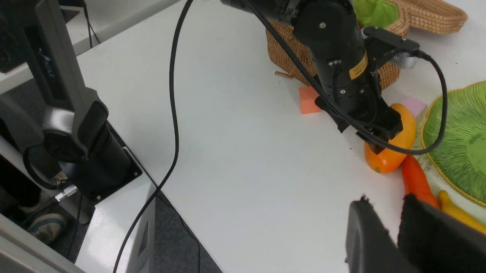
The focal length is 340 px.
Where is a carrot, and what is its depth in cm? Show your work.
Location: (415, 184)
Edges: (404, 189), (426, 180)
Size in the image = sqrt((426 - 404)^2 + (189 - 180)^2) = 24 px
Physical size: about 3.2 cm
Distance from the camera = focal length * physical size / size in the image = 340 * 3.2 / 24 = 45.3 cm
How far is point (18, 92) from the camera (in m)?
2.174
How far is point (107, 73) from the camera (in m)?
0.851
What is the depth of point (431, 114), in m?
0.542
